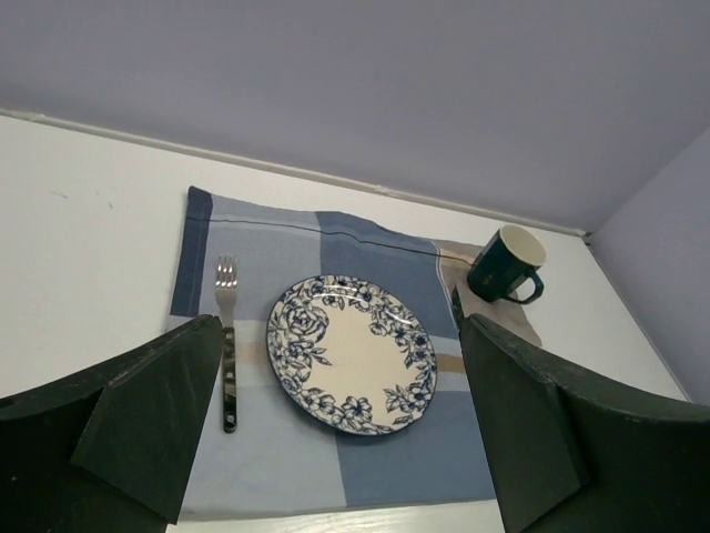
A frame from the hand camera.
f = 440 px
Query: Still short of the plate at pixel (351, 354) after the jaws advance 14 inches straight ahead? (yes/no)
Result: No
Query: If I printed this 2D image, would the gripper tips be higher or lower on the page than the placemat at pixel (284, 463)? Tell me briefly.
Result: The gripper tips are higher in the 2D image.
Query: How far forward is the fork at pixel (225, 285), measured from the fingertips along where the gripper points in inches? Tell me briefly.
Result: Around 9 inches forward.
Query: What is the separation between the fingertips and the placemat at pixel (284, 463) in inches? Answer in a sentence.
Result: I'd put it at 13 inches.
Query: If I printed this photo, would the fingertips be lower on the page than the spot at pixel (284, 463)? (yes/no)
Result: No.
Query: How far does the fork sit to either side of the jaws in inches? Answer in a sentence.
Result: That's 6 inches left.
